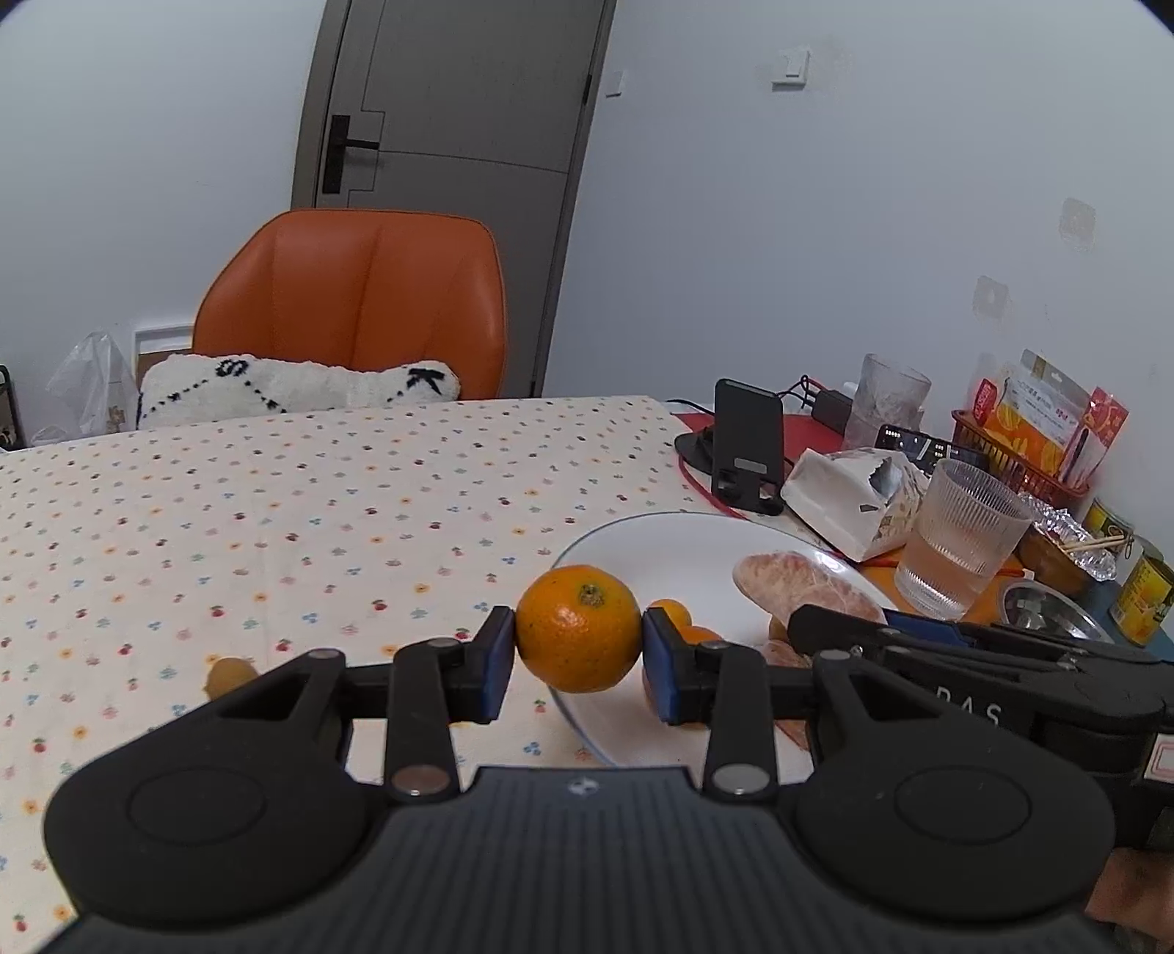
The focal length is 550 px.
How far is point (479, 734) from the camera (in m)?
0.208
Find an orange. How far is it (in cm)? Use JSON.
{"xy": [577, 627], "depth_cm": 14.1}
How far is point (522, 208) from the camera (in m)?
1.556
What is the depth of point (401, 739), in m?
0.069
